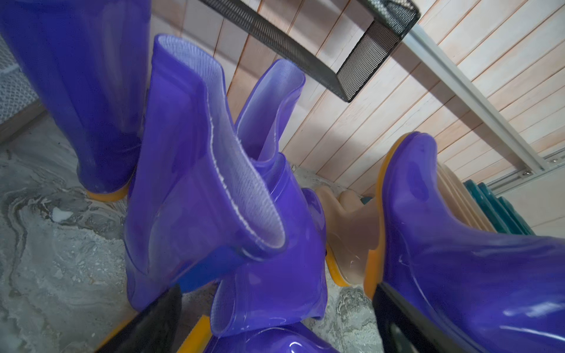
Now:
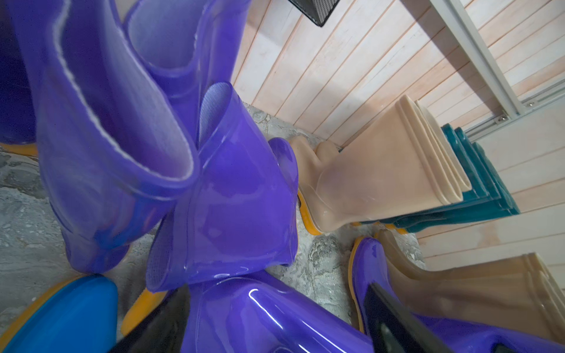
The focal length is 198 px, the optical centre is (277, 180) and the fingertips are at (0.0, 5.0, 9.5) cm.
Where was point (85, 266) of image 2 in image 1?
[145, 306]
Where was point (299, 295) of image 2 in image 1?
[335, 351]
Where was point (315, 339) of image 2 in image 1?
out of view
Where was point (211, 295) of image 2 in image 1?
[254, 344]
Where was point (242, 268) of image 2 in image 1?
[281, 319]
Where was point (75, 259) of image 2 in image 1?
[136, 300]
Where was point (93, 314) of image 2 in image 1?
out of view
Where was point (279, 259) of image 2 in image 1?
[313, 311]
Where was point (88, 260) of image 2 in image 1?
[149, 301]
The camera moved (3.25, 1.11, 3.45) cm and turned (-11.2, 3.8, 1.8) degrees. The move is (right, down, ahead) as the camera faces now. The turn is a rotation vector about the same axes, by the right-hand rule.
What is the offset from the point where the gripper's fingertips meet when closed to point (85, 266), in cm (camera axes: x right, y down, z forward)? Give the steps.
In image 1: (145, 306)
Lens distortion: small
Corrected for the turn = (145, 306) rotated by (11.2, -3.8, -1.8) degrees = (143, 265)
Disparity in x = 143 − 85 = 58 px
Pixels from centre = 143 − 277 = -134 px
Depth = (focal length × move right − pixels from centre × move ahead) ÷ disparity = (198 × 3.25 − (-134) × 3.45) ÷ 58 = (643.5 − (-462.3)) ÷ 58 = 1105.8 ÷ 58 = 19.1 cm
Right of the camera ≈ -18.7 cm
Down from the camera ≈ 7.8 cm
From the fingertips = (right, down, depth) − fingertips = (-18.7, 7.8, 19.1) − (0.0, 5.0, 9.5) = (-18.7, 2.8, 9.6) cm
Would closing now pinch that exact spot? no
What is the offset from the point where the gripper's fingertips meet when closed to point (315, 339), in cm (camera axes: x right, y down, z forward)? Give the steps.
In image 1: out of view, so can't triangulate
Depth by eye ≈ 20.4 cm
Right of the camera ≈ 3.9 cm
Down from the camera ≈ 15.4 cm
From the fingertips = (right, down, depth) − fingertips = (3.9, 15.4, 20.4) − (0.0, 5.0, 9.5) = (3.9, 10.4, 10.9) cm
Would closing now pinch that exact spot? no
